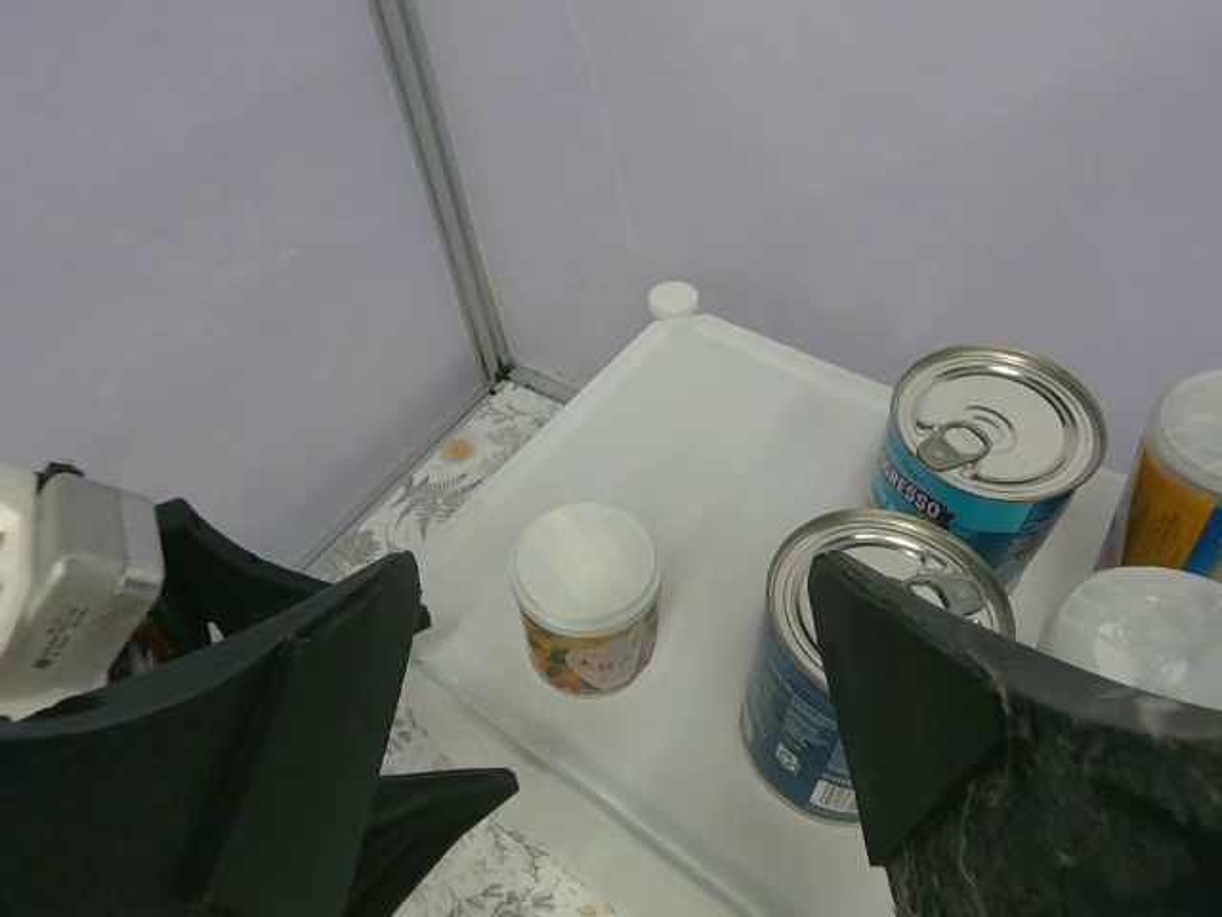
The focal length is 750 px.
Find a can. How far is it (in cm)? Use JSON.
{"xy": [995, 434], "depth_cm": 31.4}
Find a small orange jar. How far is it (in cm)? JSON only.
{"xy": [587, 564], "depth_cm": 32.0}
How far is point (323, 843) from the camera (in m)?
0.101
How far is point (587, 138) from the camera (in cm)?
65.3
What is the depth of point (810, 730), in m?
0.269
